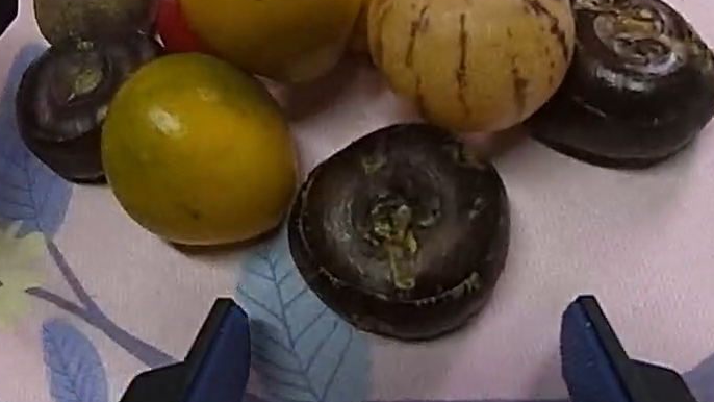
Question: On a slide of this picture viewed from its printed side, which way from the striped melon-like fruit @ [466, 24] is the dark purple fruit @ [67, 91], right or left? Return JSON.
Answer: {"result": "left"}

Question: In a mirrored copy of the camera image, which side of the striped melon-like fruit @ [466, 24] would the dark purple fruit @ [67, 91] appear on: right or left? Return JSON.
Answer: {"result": "right"}

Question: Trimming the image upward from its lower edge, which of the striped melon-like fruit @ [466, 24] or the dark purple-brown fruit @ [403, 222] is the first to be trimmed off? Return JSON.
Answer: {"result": "the dark purple-brown fruit"}

